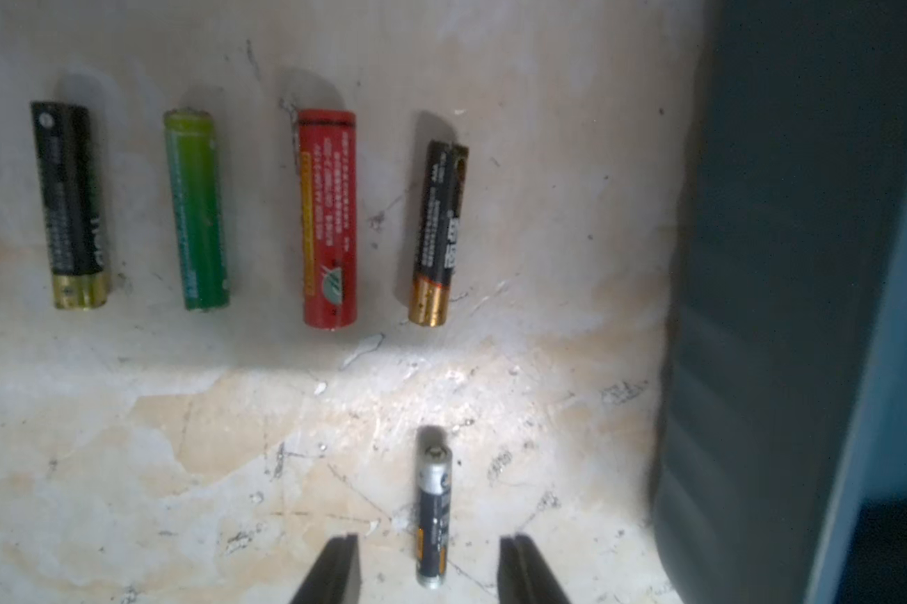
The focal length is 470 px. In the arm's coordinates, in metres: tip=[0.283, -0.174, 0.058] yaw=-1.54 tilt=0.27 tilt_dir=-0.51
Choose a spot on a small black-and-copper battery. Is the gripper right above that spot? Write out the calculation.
Small black-and-copper battery: pixel (439, 232)
Going straight down, the gripper lands at: (421, 443)
Error right in the picture ≈ 0.004 m
Error up in the picture ≈ 0.059 m
Picture right, in the arm's axes = (cos(yaw), sin(yaw)) = (cos(-1.54), sin(-1.54)) = (0.031, -1.000)
Picture up, in the arm's axes = (-sin(yaw), cos(yaw)) = (1.000, 0.031)
Move = error right * picture right + error up * picture up = 0.004 * (0.031, -1.000) + 0.059 * (1.000, 0.031) = (0.059, -0.002) m
New position = tip + move = (0.283, -0.174) + (0.059, -0.002) = (0.342, -0.176) m
Distance to move = sqrt(0.059^2 + (-0.002)^2) = 0.059 m
Lined up (within 0.02 m)? 0.059 >= 0.02, so no
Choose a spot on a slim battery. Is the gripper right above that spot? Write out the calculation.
Slim battery: pixel (434, 503)
Going straight down, the gripper lands at: (421, 443)
Error right in the picture ≈ 0.003 m
Error up in the picture ≈ -0.015 m
Picture right, in the arm's axes = (cos(yaw), sin(yaw)) = (cos(-1.54), sin(-1.54)) = (0.031, -1.000)
Picture up, in the arm's axes = (-sin(yaw), cos(yaw)) = (1.000, 0.031)
Move = error right * picture right + error up * picture up = 0.003 * (0.031, -1.000) + (-0.015) * (1.000, 0.031) = (-0.015, -0.003) m
New position = tip + move = (0.283, -0.174) + (-0.015, -0.003) = (0.268, -0.177) m
Distance to move = sqrt((-0.015)^2 + (-0.003)^2) = 0.015 m
Lined up (within 0.02 m)? 0.015 < 0.02, so yes
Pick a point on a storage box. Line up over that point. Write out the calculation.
Storage box: pixel (837, 238)
Going straight down, the gripper lands at: (421, 443)
Error right in the picture ≈ 0.062 m
Error up in the picture ≈ 0.062 m
Picture right, in the arm's axes = (cos(yaw), sin(yaw)) = (cos(-1.54), sin(-1.54)) = (0.031, -1.000)
Picture up, in the arm's axes = (-sin(yaw), cos(yaw)) = (1.000, 0.031)
Move = error right * picture right + error up * picture up = 0.062 * (0.031, -1.000) + 0.062 * (1.000, 0.031) = (0.064, -0.060) m
New position = tip + move = (0.283, -0.174) + (0.064, -0.060) = (0.347, -0.234) m
Distance to move = sqrt(0.064^2 + (-0.060)^2) = 0.088 m
Lined up before moving (within 0.02 m)? 0.088 >= 0.02, so no
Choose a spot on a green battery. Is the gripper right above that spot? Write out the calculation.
Green battery: pixel (197, 211)
Going straight down, the gripper lands at: (421, 443)
Error right in the picture ≈ -0.051 m
Error up in the picture ≈ 0.064 m
Picture right, in the arm's axes = (cos(yaw), sin(yaw)) = (cos(-1.54), sin(-1.54)) = (0.031, -1.000)
Picture up, in the arm's axes = (-sin(yaw), cos(yaw)) = (1.000, 0.031)
Move = error right * picture right + error up * picture up = -0.051 * (0.031, -1.000) + 0.064 * (1.000, 0.031) = (0.062, 0.053) m
New position = tip + move = (0.283, -0.174) + (0.062, 0.053) = (0.345, -0.121) m
Distance to move = sqrt(0.062^2 + 0.053^2) = 0.082 m
Lined up (within 0.02 m)? 0.082 >= 0.02, so no
